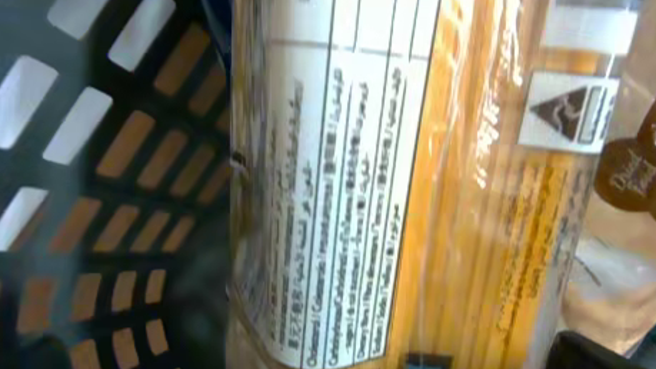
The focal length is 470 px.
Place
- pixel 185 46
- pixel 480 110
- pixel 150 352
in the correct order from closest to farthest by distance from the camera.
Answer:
1. pixel 480 110
2. pixel 185 46
3. pixel 150 352

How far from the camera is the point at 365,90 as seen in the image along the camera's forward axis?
0.063 meters

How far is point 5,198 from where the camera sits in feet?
0.434

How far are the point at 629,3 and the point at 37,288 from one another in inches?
7.22

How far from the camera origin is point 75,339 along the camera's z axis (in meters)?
0.178

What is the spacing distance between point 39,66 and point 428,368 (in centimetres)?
11.9

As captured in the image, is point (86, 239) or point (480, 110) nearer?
point (480, 110)

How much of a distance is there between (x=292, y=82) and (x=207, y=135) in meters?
0.141

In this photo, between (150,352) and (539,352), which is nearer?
(539,352)

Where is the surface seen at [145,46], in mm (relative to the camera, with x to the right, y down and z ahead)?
(-57, -43, 143)

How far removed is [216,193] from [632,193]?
17.0 centimetres

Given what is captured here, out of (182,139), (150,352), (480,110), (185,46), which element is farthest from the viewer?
(150,352)

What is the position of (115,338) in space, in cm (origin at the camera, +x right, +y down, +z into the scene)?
(-9.2, 6.6, 19.6)

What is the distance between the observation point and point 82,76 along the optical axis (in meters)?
0.131

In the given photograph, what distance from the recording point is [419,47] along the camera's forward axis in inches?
2.52

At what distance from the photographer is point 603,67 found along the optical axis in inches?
2.79

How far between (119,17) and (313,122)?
96 mm

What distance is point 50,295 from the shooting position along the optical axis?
0.544ft

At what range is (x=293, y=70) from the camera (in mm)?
62

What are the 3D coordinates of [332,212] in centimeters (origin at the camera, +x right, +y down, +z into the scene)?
(0.1, 0.4, 6.7)

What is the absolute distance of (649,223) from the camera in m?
0.136

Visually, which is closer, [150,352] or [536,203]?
[536,203]
